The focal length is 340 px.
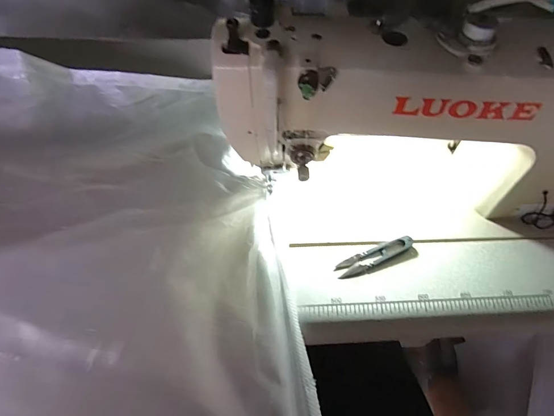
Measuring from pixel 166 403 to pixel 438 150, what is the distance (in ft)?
1.521

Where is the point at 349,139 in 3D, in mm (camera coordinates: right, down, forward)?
(118, -109, 540)

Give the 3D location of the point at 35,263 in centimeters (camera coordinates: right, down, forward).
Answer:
(-19.3, 4.5, 29.8)

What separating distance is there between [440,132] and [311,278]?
0.211 metres

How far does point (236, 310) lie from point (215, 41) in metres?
0.247

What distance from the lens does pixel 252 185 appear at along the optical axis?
1.487ft

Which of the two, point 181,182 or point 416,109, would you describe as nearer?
point 416,109

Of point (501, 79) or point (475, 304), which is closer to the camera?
point (501, 79)

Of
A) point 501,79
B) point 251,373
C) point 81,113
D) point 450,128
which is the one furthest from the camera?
point 81,113

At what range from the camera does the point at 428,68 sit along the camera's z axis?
262 mm

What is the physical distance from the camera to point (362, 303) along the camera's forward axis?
385mm

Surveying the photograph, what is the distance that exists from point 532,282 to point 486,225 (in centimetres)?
8.6

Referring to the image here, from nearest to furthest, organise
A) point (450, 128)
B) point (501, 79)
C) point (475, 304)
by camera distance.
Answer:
point (501, 79) < point (450, 128) < point (475, 304)

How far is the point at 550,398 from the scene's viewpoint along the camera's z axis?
1.572 feet

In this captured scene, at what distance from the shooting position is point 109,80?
0.499 metres

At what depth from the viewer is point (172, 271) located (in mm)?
337

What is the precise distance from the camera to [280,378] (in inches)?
13.37

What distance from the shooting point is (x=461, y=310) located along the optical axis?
0.377m

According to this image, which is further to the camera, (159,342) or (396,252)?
(396,252)

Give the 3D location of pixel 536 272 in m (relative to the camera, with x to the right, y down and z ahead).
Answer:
(0.321, 0.080, 0.395)

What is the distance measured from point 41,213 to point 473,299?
451 millimetres

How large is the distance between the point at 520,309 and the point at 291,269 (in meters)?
0.271

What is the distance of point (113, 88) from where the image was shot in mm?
500
